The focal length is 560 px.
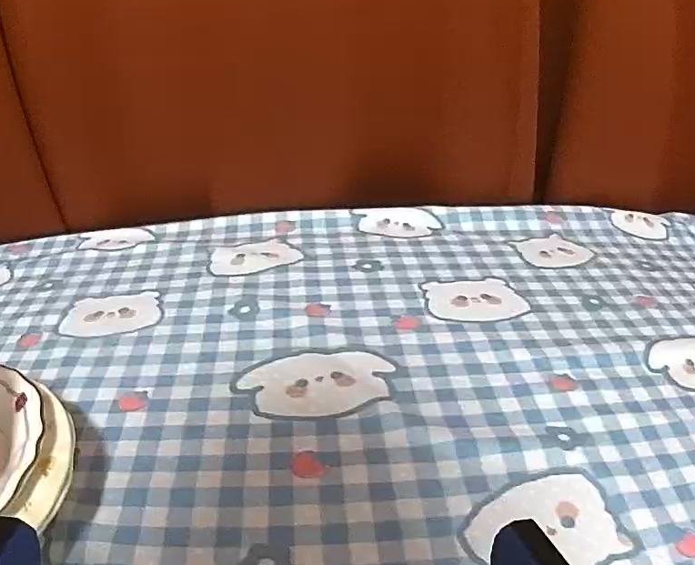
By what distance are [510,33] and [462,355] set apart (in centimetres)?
39.6

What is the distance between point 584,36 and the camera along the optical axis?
0.616 m

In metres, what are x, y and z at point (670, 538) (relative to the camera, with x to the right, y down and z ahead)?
(0.204, 0.143, 0.274)

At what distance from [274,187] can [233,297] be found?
0.208 m

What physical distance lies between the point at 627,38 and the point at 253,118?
487 mm

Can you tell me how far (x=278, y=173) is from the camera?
2.185 feet

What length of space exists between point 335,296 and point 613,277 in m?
0.314

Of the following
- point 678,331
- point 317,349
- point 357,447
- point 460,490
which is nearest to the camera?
point 460,490

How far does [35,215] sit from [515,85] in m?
0.613

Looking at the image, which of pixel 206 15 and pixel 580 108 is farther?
pixel 580 108

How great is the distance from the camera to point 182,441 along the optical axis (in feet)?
1.128

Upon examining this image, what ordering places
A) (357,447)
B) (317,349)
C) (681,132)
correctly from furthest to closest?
(681,132) > (317,349) > (357,447)

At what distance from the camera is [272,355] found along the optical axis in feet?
1.415

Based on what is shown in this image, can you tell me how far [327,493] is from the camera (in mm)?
309

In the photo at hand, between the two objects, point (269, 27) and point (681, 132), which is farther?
point (681, 132)

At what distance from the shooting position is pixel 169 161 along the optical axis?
639 mm

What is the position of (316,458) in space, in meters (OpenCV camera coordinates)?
(-0.018, 0.108, 0.336)

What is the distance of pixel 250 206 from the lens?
26.93 inches

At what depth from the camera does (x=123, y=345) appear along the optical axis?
442 millimetres

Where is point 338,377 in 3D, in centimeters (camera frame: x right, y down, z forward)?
(-0.6, 6.9, 40.4)

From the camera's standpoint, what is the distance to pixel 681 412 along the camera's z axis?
0.377 m

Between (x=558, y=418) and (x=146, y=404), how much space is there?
0.968ft
